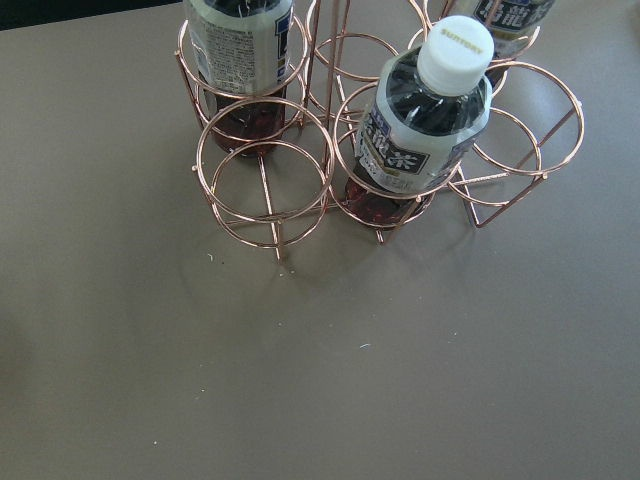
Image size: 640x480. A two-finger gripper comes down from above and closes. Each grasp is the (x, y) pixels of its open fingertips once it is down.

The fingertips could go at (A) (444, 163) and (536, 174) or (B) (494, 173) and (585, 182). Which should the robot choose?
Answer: B

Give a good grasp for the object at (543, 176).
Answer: [[527, 166], [552, 194]]

